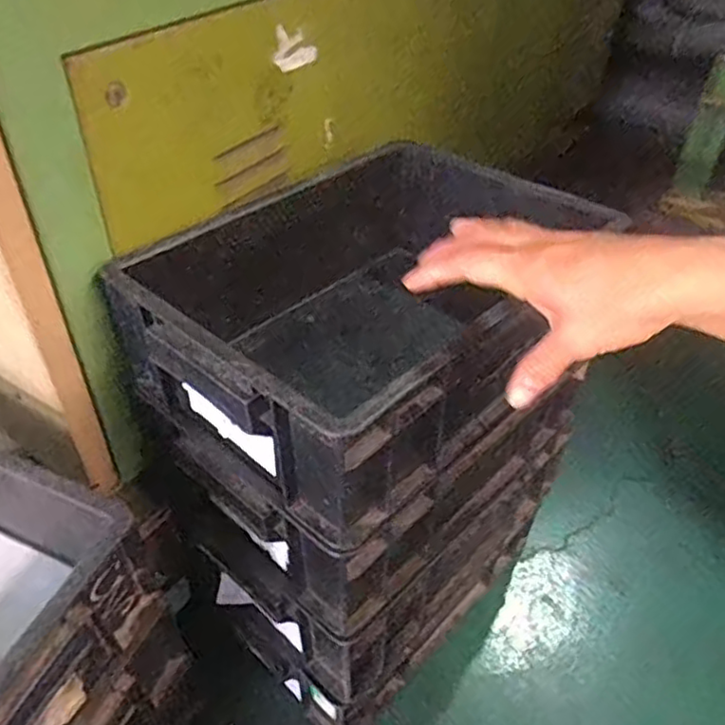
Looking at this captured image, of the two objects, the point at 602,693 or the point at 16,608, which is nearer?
the point at 16,608

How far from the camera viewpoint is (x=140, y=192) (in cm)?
49.3

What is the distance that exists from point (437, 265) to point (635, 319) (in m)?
0.112

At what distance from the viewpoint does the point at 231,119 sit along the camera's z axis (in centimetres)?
53.9

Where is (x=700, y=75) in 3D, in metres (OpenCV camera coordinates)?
(0.679, -0.576, 1.340)

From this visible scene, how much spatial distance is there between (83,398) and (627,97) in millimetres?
1211

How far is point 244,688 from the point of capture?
0.643 metres

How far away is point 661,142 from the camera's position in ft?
4.637

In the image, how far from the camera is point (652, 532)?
0.867 m

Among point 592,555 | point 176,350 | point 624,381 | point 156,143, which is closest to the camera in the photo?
point 176,350

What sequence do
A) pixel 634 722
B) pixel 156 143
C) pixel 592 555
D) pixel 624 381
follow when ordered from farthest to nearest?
1. pixel 624 381
2. pixel 592 555
3. pixel 634 722
4. pixel 156 143

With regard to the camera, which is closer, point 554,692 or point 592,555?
point 554,692

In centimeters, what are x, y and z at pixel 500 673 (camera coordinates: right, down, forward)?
(14.8, 33.3, 71.7)

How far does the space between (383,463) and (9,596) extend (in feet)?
1.049

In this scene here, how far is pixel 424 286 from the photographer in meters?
0.393

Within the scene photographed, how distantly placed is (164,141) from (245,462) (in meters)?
0.241

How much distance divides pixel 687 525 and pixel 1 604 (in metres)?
0.786

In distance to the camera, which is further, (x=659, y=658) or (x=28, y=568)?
(x=659, y=658)

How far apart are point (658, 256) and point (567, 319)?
0.052 metres

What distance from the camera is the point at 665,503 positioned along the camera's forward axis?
35.06 inches

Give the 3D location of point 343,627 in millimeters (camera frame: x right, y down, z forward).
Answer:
(-14, 197, 496)

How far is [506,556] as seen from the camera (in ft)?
2.584

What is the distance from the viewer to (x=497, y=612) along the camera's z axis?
2.484 feet
